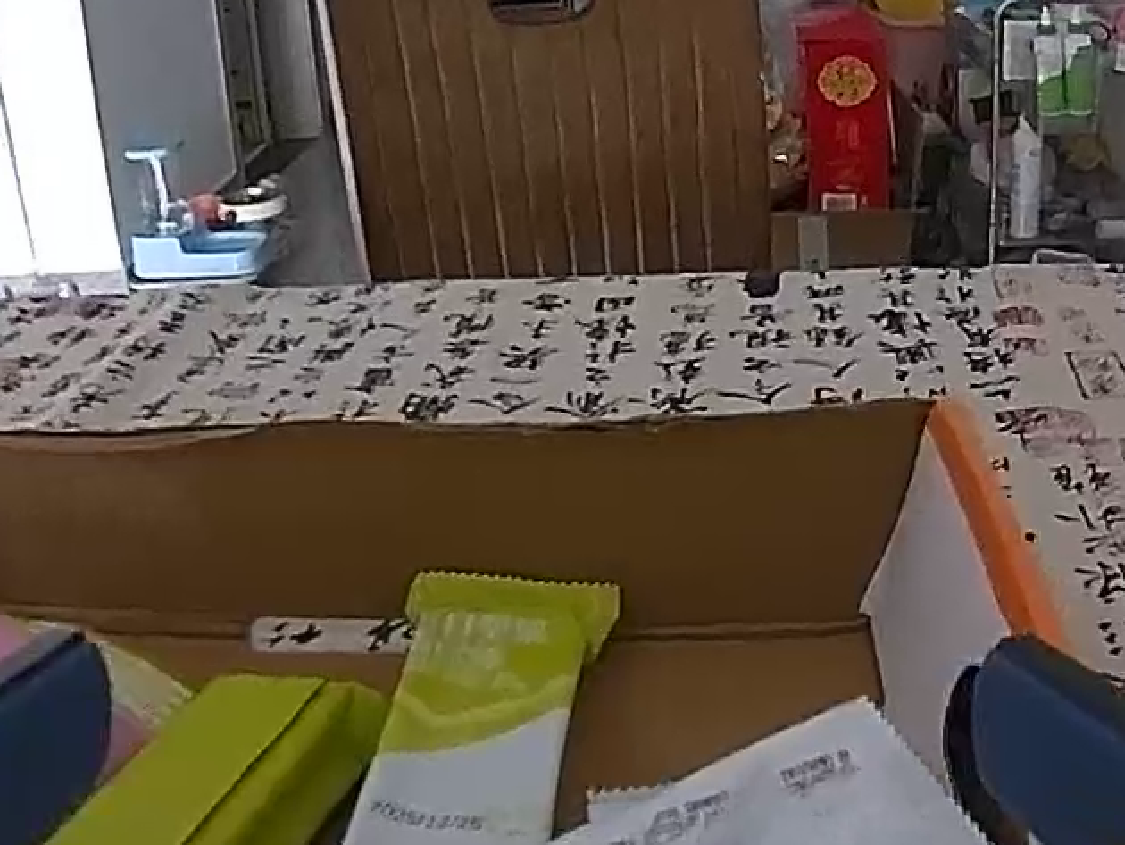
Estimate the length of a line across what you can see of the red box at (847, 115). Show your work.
Real span ≈ 29.2 cm
Opposite edges: (840, 6), (854, 210)
Span in pixels = √((854 − 840)² + (210 − 6)²) = 204 px
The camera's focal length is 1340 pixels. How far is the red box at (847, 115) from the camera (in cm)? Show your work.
Distance from the camera = focal length × real span ÷ span in pixels = 1340 × 29.2 ÷ 204 = 191.8 cm
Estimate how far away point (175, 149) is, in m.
3.149
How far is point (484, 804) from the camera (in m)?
0.270
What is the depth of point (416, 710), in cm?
30.0
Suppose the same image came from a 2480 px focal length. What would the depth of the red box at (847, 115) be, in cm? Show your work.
Distance from the camera = focal length × real span ÷ span in pixels = 2480 × 29.2 ÷ 204 = 355.0 cm
